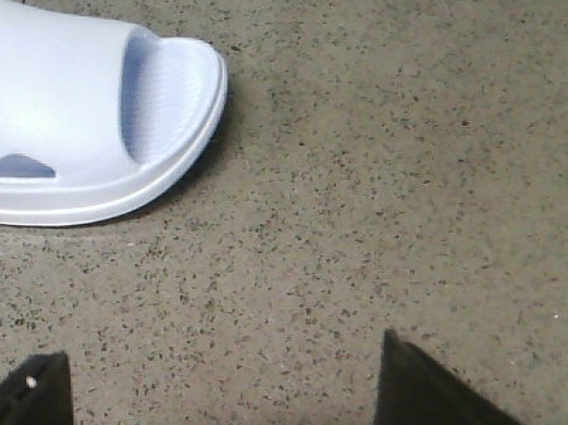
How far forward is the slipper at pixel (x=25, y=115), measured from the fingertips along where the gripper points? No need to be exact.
~163 millimetres
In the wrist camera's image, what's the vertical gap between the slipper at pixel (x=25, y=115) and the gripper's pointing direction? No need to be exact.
23 millimetres up
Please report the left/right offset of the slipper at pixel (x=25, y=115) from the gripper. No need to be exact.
82 millimetres to the left
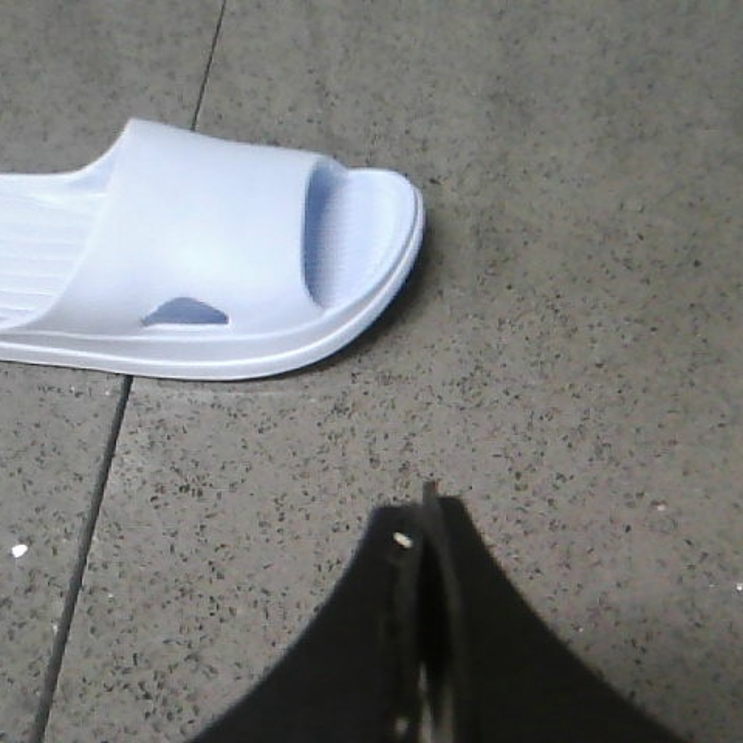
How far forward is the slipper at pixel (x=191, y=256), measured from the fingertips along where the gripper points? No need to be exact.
~179 millimetres
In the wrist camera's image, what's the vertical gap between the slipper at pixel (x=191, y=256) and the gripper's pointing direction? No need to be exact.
5 millimetres up
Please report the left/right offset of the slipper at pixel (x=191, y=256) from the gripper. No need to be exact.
84 millimetres to the left
